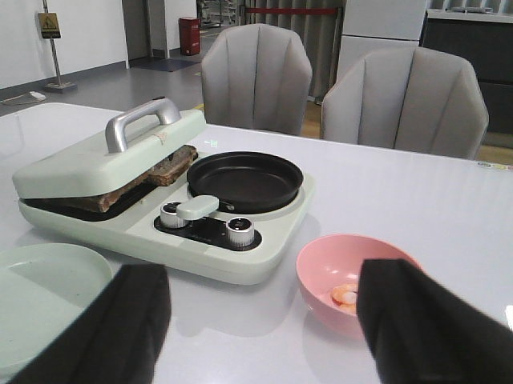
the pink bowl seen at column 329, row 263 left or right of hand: right
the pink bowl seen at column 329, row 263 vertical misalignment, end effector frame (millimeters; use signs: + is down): 171
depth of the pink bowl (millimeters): 445
